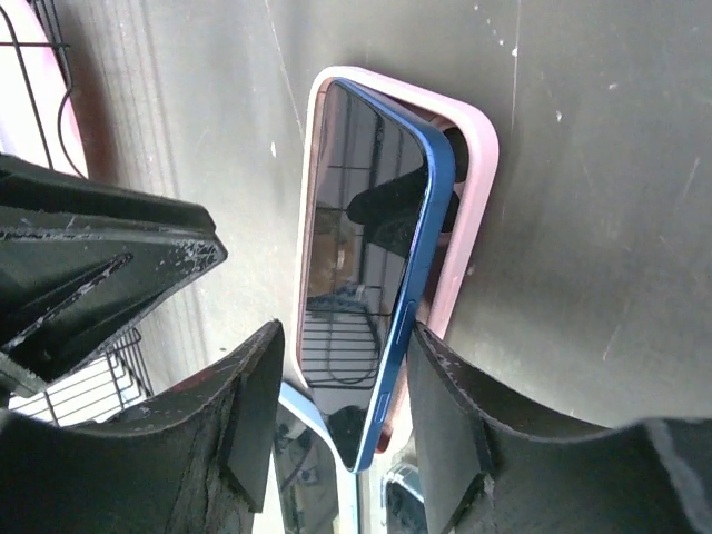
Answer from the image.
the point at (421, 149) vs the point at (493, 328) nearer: the point at (421, 149)
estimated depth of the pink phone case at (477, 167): 12 centimetres
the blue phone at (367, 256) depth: 15 centimetres
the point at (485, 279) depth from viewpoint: 14 centimetres
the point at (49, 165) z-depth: 35 centimetres
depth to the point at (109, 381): 52 centimetres
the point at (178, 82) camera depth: 26 centimetres
